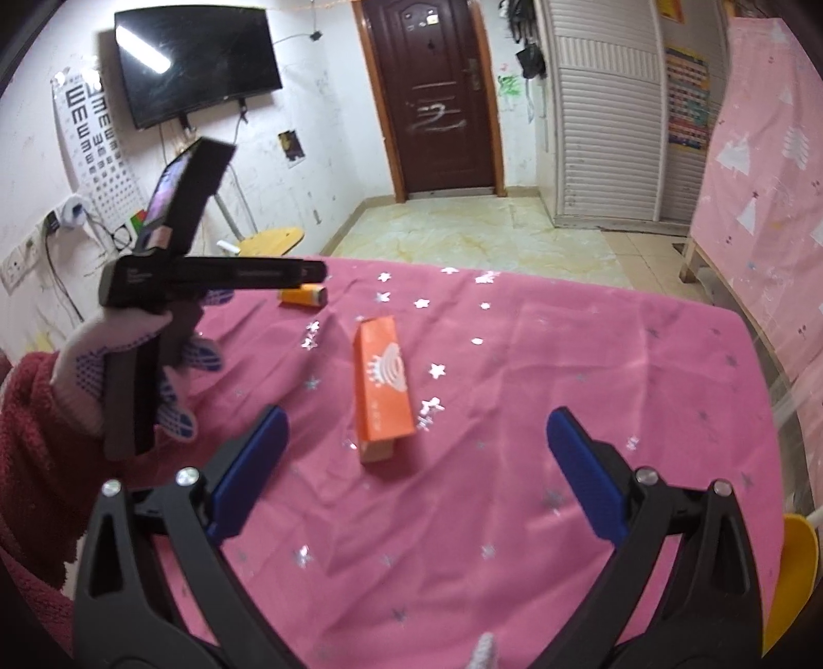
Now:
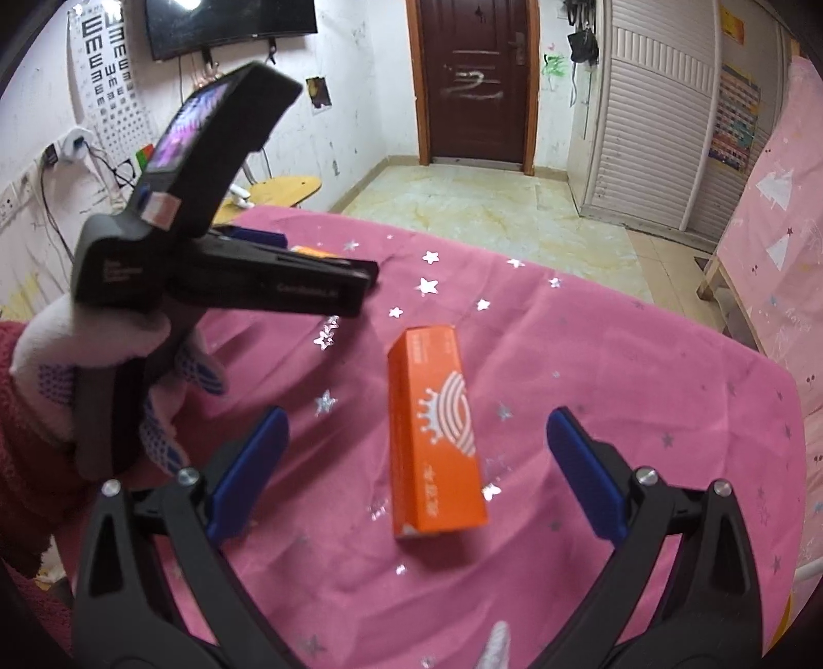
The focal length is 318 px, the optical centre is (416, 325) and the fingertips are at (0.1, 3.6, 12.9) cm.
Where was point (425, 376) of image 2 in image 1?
[373, 349]
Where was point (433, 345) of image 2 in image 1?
[379, 329]
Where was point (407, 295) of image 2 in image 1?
[367, 305]
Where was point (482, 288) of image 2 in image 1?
[422, 291]
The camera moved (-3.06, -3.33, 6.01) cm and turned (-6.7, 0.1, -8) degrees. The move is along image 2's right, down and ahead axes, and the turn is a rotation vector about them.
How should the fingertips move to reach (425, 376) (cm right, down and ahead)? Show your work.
In image 1: (373, 349)
Lens distortion: small
Without the rotation = (373, 349) rotated by (6.7, -0.1, 8) degrees = (372, 306)
Disparity in y = 306 − 376 = -70 px
Pixels from centre = 306 − 325 = -19 px
Depth = (focal length × move down − pixels from centre × move ahead) / disparity = (318 × (-3.33) − (-19) × 6.01) / (-70) = (-1058.94 − (-114.19)) / (-70) = -944.75 / (-70) = 13.5 cm
Right of the camera = (x − centre x) × depth / focal length = (425 − 416) × 13.5 / 318 = 0.4 cm
Down from the camera = (y − centre y) × depth / focal length = (376 − 325) × 13.5 / 318 = 2.2 cm
Offset = (right, down, depth) − fingertips = (0.4, 2.2, 13.5) − (0.1, 3.6, 12.9) = (0.3, -1.4, 0.6) cm
Would the fingertips close on that exact spot? maybe
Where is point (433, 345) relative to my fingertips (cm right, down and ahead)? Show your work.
In image 1: (379, 329)
Lens distortion: small
Without the rotation = (379, 329) rotated by (6.7, -0.1, 8) degrees = (381, 287)
Disparity in y = 287 − 345 = -58 px
Pixels from centre = 287 − 325 = -38 px
Depth = (focal length × move down − pixels from centre × move ahead) / disparity = (318 × (-3.33) − (-38) × 6.01) / (-58) = (-1058.94 − (-228.38)) / (-58) = -830.56 / (-58) = 14.3 cm
Right of the camera = (x − centre x) × depth / focal length = (433 − 416) × 14.3 / 318 = 0.8 cm
Down from the camera = (y − centre y) × depth / focal length = (345 − 325) × 14.3 / 318 = 0.9 cm
Offset = (right, down, depth) − fingertips = (0.8, 0.9, 14.3) − (0.1, 3.6, 12.9) = (0.7, -2.7, 1.4) cm
Would the fingertips close on that exact spot? no
